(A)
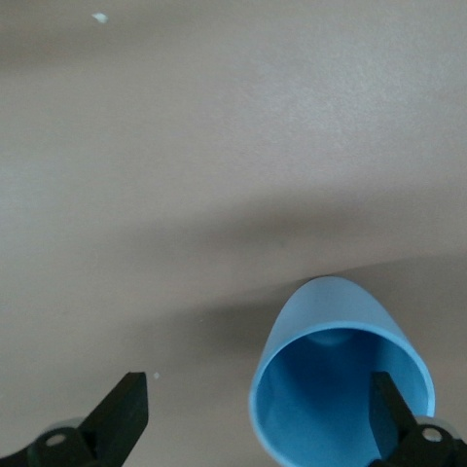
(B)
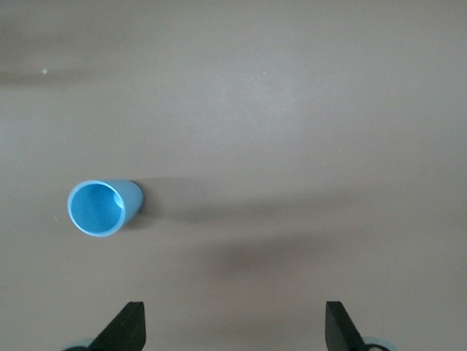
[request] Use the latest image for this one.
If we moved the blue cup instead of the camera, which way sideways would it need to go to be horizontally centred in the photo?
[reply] Right.
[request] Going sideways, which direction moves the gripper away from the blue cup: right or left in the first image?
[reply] Left.
